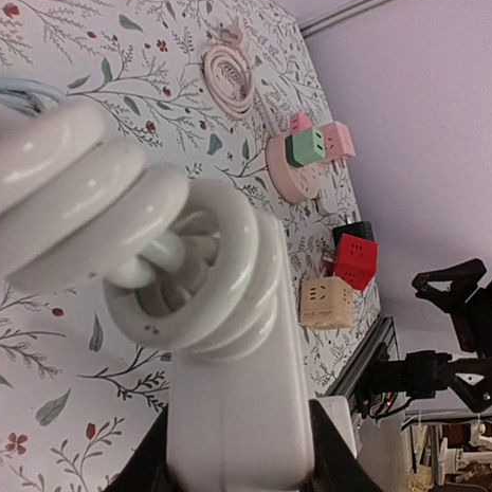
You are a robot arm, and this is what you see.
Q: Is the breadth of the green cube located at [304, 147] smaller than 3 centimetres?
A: No
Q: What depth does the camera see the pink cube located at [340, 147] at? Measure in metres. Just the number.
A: 0.574
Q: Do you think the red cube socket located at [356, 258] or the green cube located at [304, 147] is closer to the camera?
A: green cube
